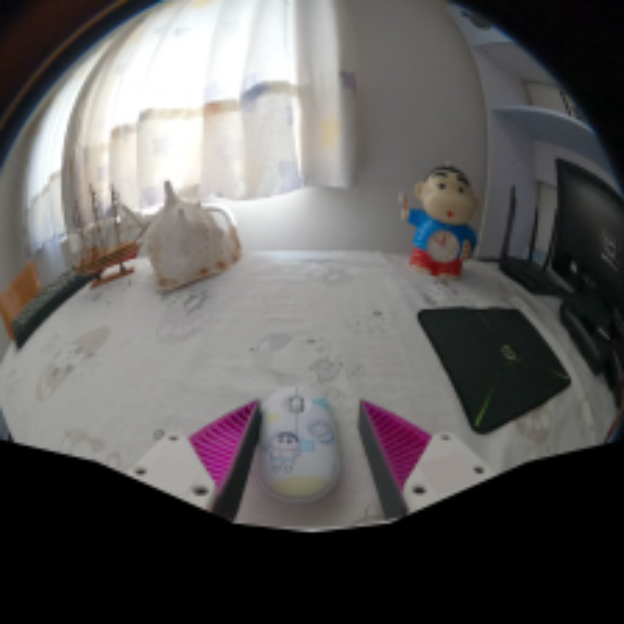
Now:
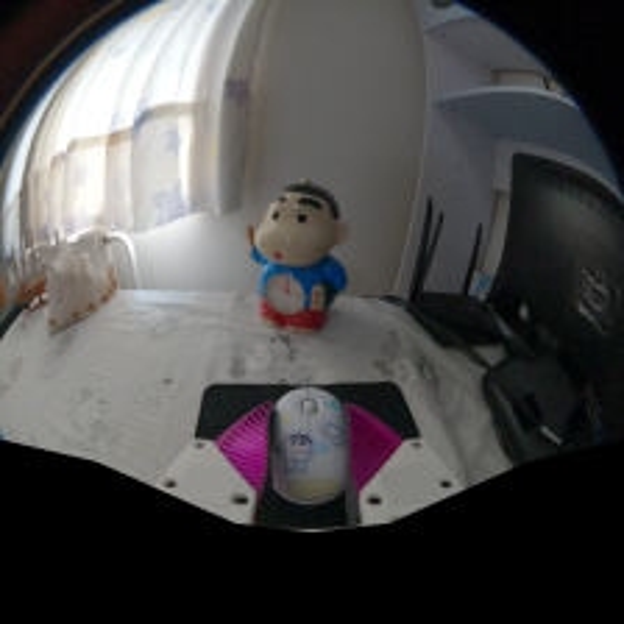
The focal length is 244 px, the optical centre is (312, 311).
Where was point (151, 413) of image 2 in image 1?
[382, 338]
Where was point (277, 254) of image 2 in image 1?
[449, 213]
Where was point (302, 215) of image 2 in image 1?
[461, 188]
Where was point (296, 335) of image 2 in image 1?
[449, 279]
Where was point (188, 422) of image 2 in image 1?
[420, 341]
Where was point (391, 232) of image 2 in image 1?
hidden
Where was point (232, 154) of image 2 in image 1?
[352, 136]
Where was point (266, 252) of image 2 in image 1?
[435, 212]
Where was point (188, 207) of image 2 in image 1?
[302, 180]
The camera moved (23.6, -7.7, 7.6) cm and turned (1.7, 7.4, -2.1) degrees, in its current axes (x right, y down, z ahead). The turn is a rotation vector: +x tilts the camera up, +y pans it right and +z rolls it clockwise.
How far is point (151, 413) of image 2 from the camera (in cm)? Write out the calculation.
In image 1: (382, 338)
Lens distortion: too large to triangulate
Depth ≈ 22.1 cm
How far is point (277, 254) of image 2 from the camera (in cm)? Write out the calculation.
In image 1: (449, 213)
Lens distortion: too large to triangulate
Depth ≈ 30.6 cm
